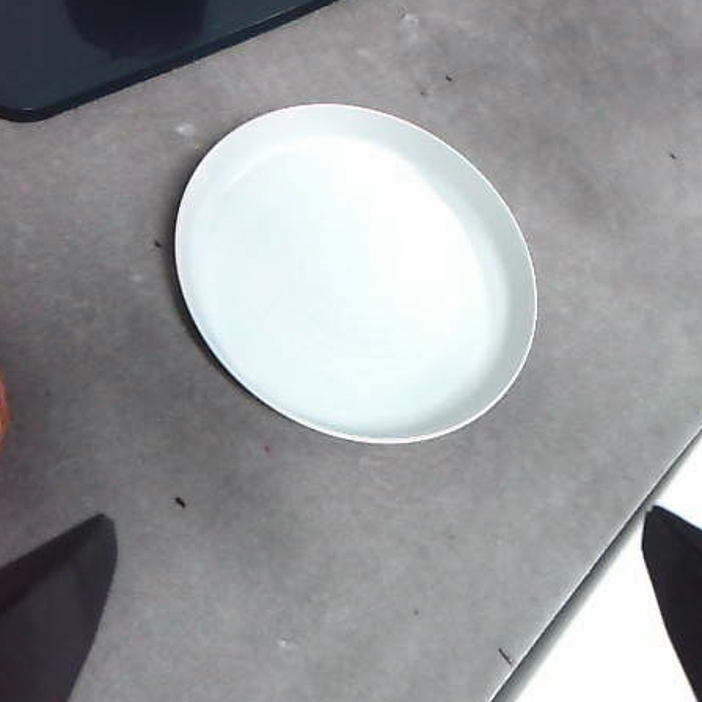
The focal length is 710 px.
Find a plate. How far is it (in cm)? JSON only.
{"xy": [357, 270], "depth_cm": 36.8}
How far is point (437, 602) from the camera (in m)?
0.32
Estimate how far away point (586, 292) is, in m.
0.42
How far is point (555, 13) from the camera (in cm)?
50.6
